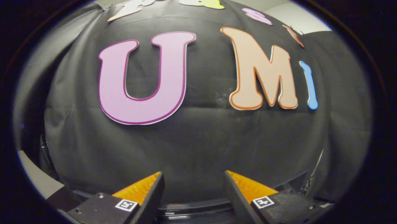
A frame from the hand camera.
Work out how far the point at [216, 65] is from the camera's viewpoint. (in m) Close to 0.317 m.
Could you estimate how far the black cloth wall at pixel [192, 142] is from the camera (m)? Roughly 0.303 m.
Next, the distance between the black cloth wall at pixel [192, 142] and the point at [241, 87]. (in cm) About 21.5 cm.
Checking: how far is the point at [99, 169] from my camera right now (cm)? I'd estimate 25.7 cm.
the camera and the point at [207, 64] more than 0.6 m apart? nope
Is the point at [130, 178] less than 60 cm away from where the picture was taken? yep
